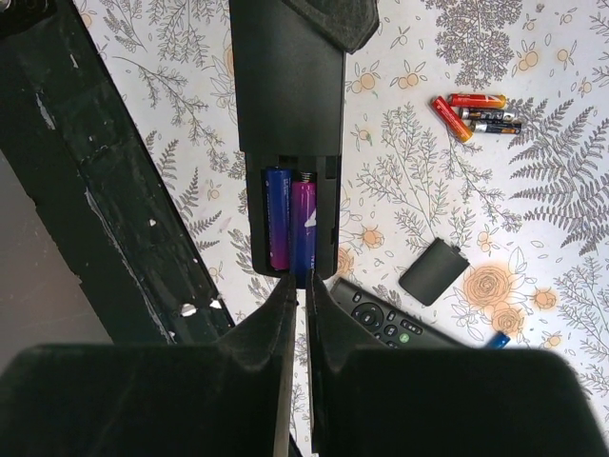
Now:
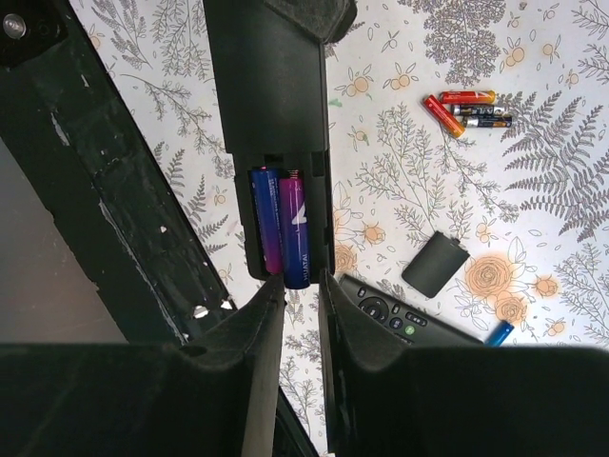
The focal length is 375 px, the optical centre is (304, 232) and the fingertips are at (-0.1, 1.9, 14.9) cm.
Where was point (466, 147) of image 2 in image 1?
[472, 152]
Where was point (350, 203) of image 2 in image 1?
[350, 204]
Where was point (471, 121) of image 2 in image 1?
[479, 126]
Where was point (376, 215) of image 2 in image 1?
[375, 218]
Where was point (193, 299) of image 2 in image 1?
[181, 296]
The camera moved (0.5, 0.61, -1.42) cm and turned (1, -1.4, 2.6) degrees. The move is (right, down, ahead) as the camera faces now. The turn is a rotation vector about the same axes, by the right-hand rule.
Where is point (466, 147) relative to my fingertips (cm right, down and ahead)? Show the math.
Match in image 1: (472, 152)
Lens distortion: small
With the camera's turn undone = (472, 152) rotated by (-1, 1.4, -2.6) degrees = (479, 150)
Disparity in x = 479 - 466 = 13 px
Pixels from centre = 479 - 304 = 175 px
Depth = (focal length · move right - pixels from centre · move ahead) / disparity = (375 · 0.5 - 175 · (-1.42)) / 13 = (187.5 - (-248.5)) / 13 = 436 / 13 = 33.5 cm
Right of the camera ≈ 14.6 cm
Down from the camera ≈ -7.7 cm
Offset = (right, down, depth) - fingertips = (14.6, -7.7, 33.5) - (-0.1, 1.9, 14.9) = (14.7, -9.6, 18.6) cm
Between the fingers? no
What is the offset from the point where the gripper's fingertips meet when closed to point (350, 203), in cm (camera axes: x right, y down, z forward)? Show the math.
Match in image 1: (350, 204)
Lens distortion: small
With the camera's turn undone = (350, 204) rotated by (-1, 1.4, -2.6) degrees = (358, 208)
Disparity in x = 358 - 350 = 8 px, too small to triangulate
Depth by eye ≈ 34.5 cm
Right of the camera = (x - centre x) · depth / focal length = (350 - 304) · 34.5 / 375 = 4.2 cm
Down from the camera = (y - centre y) · depth / focal length = (203 - 232) · 34.5 / 375 = -2.7 cm
Offset = (right, down, depth) - fingertips = (4.2, -2.7, 34.5) - (-0.1, 1.9, 14.9) = (4.3, -4.6, 19.6) cm
Between the fingers? no
